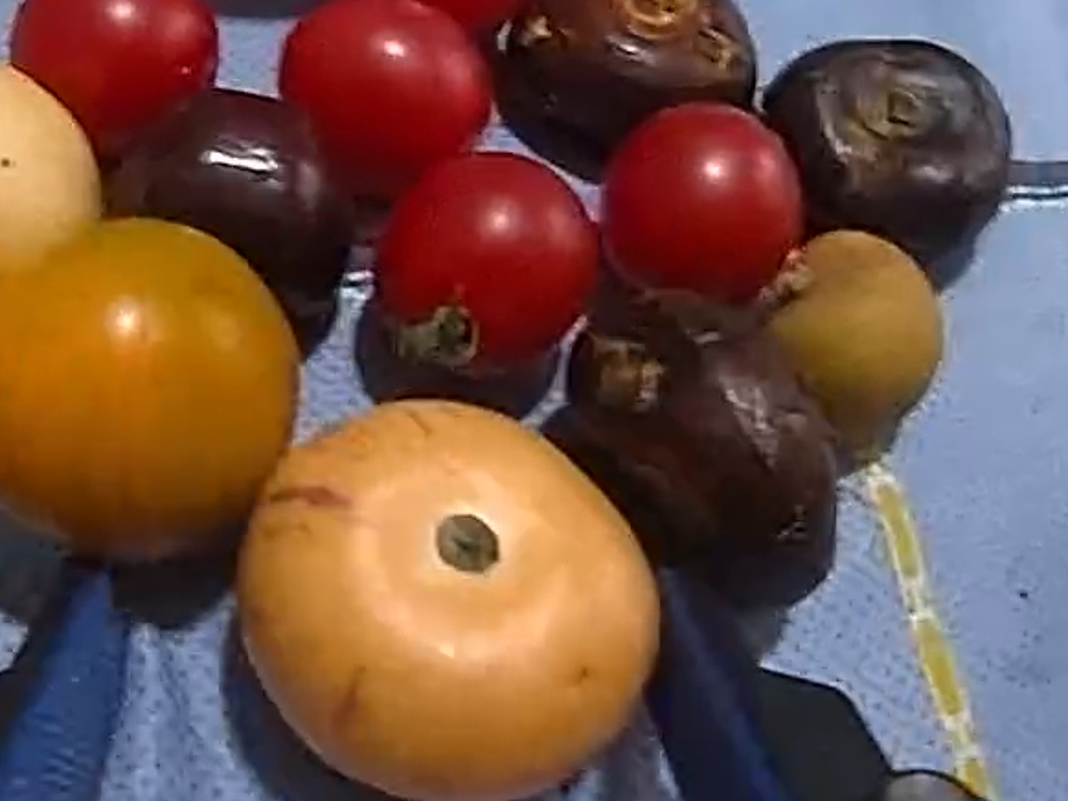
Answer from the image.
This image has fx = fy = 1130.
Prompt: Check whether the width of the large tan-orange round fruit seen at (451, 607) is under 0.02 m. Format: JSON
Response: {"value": false}

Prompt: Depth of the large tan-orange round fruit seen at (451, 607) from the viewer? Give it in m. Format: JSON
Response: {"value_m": 0.101}

